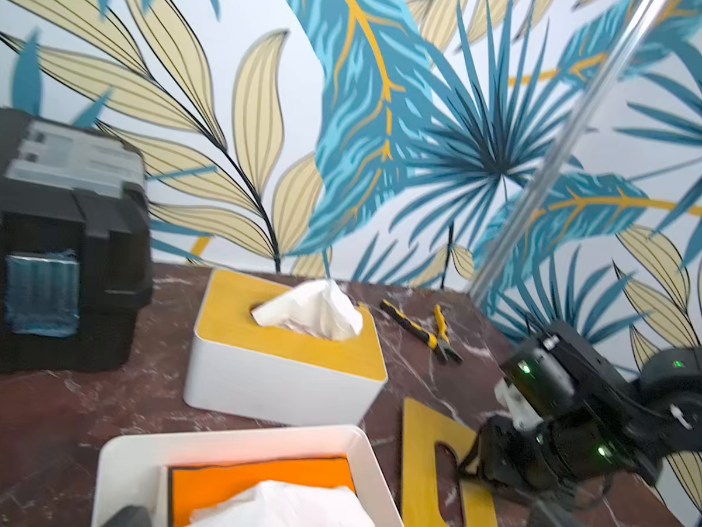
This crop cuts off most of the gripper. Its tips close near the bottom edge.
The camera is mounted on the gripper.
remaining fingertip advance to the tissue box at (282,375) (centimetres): 26.8
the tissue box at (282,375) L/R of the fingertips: left
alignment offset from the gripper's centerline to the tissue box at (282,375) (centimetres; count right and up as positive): -5.8, -16.4
